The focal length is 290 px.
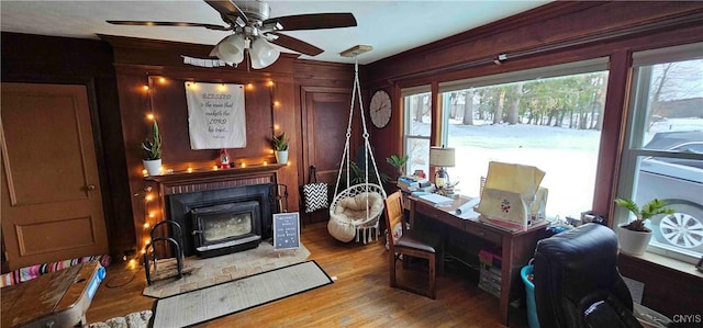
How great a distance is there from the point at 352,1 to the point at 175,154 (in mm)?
2639

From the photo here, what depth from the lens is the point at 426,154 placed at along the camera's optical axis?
3914mm

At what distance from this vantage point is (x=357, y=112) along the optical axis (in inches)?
185

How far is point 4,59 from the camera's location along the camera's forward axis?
2.77 meters

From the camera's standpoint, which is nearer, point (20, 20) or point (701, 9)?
point (701, 9)

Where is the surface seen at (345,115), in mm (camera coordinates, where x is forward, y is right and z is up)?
(4594, -96, 766)

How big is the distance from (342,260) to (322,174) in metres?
1.57

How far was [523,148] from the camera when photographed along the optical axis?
2.80 meters

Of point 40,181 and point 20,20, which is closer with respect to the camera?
point 20,20

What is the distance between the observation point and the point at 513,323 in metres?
2.28

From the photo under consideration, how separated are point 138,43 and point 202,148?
4.08 feet

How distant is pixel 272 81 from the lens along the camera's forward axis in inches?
150

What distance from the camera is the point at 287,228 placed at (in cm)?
351

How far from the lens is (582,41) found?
2133mm

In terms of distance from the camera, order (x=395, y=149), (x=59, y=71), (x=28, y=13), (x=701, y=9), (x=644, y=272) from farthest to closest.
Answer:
(x=395, y=149) → (x=59, y=71) → (x=28, y=13) → (x=644, y=272) → (x=701, y=9)

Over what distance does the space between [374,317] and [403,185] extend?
168cm

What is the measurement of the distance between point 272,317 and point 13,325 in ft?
4.96

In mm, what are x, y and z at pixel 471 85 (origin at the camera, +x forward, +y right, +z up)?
(3037, 1260, 828)

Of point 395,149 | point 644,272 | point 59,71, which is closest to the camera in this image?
point 644,272

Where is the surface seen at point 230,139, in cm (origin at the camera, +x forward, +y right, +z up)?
(360, -151, 30)

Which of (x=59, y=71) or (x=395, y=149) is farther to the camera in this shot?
(x=395, y=149)

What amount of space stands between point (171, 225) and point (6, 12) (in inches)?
88.9

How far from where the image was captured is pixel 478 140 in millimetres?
3227
